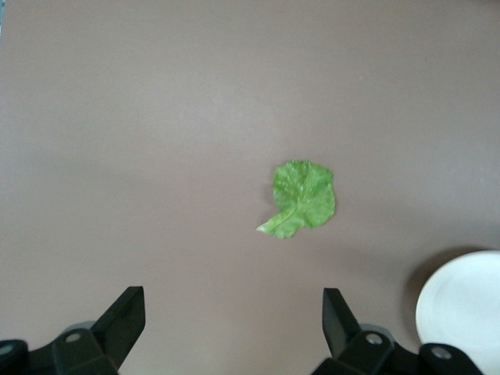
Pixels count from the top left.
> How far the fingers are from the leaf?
Approximately 41.1 centimeters
